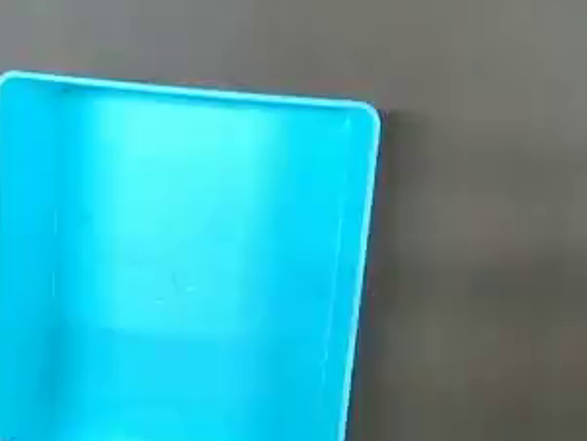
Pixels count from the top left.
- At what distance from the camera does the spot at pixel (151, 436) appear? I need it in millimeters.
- 615 millimetres
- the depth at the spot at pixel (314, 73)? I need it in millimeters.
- 562 millimetres
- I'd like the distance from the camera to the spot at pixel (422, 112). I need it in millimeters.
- 567 millimetres
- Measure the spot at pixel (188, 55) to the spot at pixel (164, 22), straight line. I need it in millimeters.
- 29 millimetres
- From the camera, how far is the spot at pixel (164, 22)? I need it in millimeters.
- 556 millimetres
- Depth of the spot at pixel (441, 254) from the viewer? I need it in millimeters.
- 587 millimetres
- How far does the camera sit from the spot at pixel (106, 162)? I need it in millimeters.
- 575 millimetres
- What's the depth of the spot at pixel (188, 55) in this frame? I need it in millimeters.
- 560 millimetres
